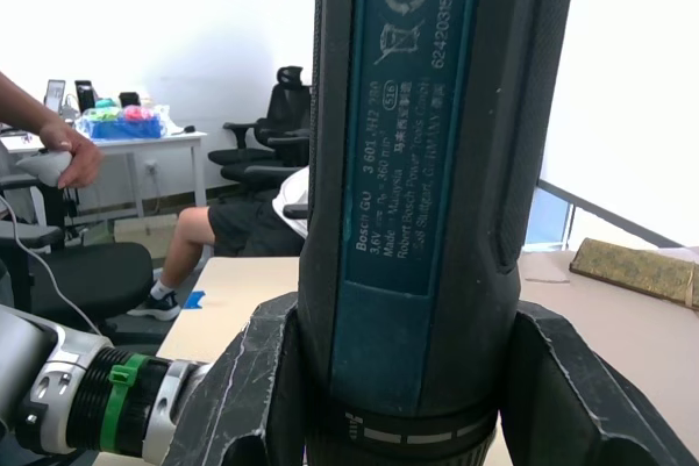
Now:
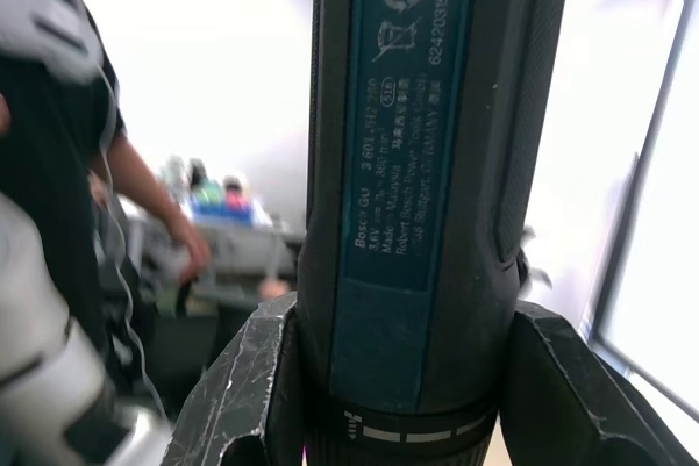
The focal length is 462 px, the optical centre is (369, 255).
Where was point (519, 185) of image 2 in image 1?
on the gripper
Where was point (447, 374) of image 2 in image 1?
on the gripper
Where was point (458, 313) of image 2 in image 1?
on the gripper
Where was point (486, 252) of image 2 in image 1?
on the gripper
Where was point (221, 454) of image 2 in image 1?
on the gripper
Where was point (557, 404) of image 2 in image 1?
on the gripper
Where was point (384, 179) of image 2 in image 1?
moved
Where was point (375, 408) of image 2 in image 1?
on the gripper
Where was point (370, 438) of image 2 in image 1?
on the gripper
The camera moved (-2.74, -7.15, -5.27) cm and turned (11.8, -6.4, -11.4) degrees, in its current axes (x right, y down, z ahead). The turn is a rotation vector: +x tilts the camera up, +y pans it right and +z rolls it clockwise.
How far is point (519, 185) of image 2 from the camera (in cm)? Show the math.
Same point in image 1: it moves with the camera, so can't triangulate
Estimated depth ≈ 6.4 cm
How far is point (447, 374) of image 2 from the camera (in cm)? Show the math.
Same point in image 1: it moves with the camera, so can't triangulate
Estimated depth ≈ 7.1 cm
